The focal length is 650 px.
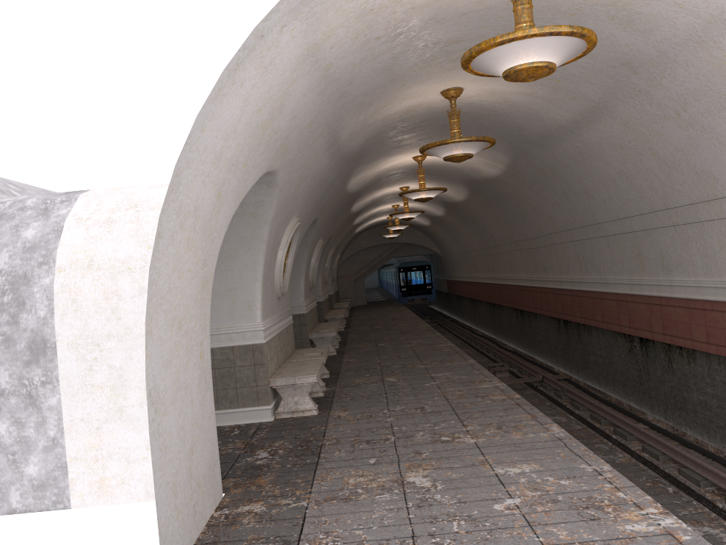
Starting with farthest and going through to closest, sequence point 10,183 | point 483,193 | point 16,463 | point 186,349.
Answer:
point 483,193
point 10,183
point 16,463
point 186,349

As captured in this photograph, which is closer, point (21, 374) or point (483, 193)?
point (21, 374)

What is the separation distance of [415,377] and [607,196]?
4.14m

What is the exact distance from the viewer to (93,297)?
5.46 m

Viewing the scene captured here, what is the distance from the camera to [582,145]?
9517mm

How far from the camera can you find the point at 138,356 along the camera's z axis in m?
5.42

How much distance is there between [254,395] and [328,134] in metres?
3.34

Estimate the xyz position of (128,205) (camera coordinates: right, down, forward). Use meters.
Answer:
(-2.14, -0.61, 5.94)

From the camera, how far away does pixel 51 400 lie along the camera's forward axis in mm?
5416

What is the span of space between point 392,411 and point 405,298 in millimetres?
29684

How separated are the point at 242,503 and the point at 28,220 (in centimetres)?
316

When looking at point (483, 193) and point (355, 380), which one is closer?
point (355, 380)

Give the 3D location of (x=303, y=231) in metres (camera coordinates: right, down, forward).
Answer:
(-1.05, -0.73, 11.45)

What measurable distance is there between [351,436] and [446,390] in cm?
242

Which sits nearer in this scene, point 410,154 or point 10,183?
point 10,183

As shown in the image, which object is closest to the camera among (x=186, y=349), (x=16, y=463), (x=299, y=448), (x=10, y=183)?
(x=186, y=349)

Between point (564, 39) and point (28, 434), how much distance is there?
5.23 m

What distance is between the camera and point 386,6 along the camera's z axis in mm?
5098

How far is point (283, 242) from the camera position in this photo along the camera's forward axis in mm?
9195

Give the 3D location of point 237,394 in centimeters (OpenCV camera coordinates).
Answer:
(-156, 151, 810)

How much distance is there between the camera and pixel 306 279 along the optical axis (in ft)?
47.7

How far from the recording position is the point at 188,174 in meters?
4.06

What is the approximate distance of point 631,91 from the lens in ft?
23.7
